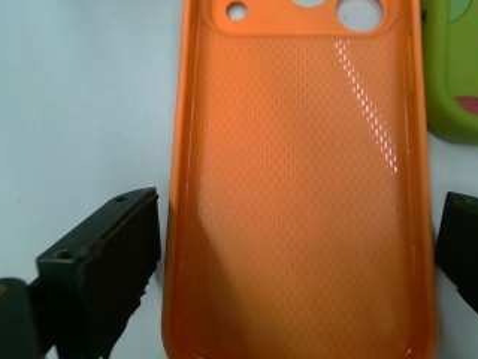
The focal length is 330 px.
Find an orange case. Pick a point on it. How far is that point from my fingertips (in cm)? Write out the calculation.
Where the fingertips would meet: pixel (291, 198), depth ≈ 11.2 cm
Orange case: pixel (299, 267), depth ≈ 8.7 cm
Ahead = object depth - fingertip depth = 8.7 - 11.2 = -2.5 cm
Right of the fingertips ≈ 0.0 cm
Down from the fingertips ≈ 1.7 cm
Straight-line distance = sqrt(ahead^2 + right^2 + down^2) = sqrt((-2.5)^2 + 0.0^2 + 1.7^2) = 3.0 cm
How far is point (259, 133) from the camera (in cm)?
9.5
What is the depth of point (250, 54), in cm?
10.0
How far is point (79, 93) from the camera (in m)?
0.113
